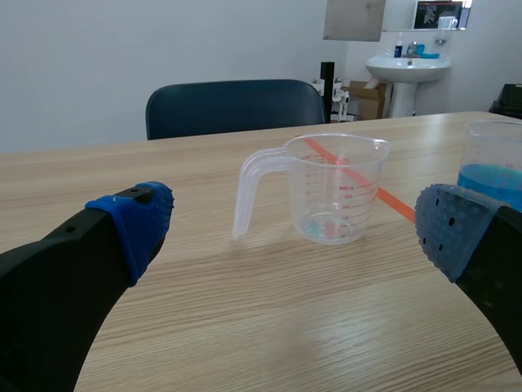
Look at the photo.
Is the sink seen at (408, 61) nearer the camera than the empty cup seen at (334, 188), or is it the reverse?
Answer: empty cup
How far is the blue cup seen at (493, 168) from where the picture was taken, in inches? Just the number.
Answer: 13.0
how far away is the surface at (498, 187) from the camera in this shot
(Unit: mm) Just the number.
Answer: 336
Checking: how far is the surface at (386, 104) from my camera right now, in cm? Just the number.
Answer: 254.6
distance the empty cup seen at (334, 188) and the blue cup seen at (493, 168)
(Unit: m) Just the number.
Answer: 0.194
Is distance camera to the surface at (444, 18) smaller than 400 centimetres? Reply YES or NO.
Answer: YES.
